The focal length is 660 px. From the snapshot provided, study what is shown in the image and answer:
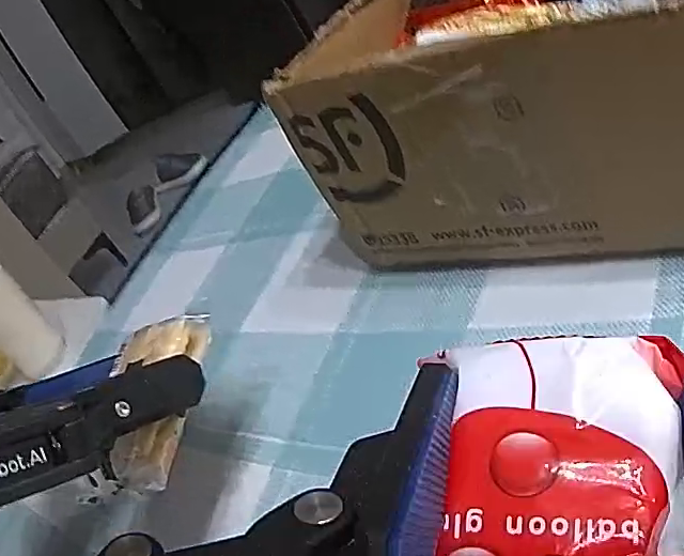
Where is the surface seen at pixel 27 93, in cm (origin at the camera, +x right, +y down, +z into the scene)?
(-176.9, -89.4, 315.4)

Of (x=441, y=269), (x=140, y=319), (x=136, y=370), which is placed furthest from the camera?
(x=140, y=319)

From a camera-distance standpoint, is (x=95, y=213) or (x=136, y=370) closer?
(x=136, y=370)

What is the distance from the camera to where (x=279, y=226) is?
0.435m

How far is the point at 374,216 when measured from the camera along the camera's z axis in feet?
0.961

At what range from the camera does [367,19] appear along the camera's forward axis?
0.327 meters

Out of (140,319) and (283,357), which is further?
(140,319)

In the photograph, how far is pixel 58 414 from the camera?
0.175 m

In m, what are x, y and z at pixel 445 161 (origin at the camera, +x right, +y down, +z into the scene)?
(0.039, -0.044, 0.245)

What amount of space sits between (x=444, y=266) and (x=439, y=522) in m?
0.208

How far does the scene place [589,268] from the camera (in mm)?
248

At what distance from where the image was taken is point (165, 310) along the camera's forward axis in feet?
1.479

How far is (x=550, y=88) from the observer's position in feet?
0.637

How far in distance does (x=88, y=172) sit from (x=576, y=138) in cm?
336.5

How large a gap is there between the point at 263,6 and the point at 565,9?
2.033 meters

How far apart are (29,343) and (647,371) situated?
780 millimetres

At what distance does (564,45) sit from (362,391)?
0.536 feet

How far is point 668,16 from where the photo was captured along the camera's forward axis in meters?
0.154

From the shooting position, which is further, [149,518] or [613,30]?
[149,518]

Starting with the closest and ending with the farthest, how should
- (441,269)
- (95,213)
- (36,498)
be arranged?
(441,269) → (36,498) → (95,213)

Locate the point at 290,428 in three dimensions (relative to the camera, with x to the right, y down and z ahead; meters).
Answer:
(-0.026, 0.066, 0.289)

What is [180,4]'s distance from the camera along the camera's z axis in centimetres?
229.5

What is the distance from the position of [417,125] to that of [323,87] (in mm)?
42
